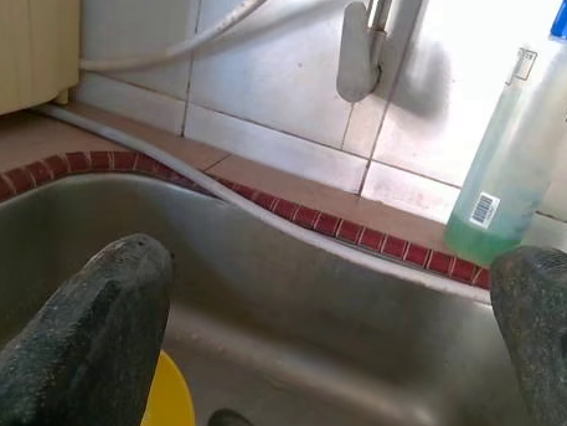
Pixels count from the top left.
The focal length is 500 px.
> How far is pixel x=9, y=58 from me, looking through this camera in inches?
Roughly 15.7 in
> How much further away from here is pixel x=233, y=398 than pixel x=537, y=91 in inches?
Roughly 2.8 in
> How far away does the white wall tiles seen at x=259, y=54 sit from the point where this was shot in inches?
Roughly 18.1 in
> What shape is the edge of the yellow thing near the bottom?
Its visible edge is curved and rounded.
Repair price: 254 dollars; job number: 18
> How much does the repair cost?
254 dollars
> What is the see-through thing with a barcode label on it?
It is a plastic bottle partly filled with green liquid.
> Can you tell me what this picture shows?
It shows a metal sink seen from above between two dark gripper fingers, with a pale hose along its back edge, a bottle of green liquid on the right and a tiled wall behind.
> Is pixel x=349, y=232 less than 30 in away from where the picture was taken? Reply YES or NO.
YES
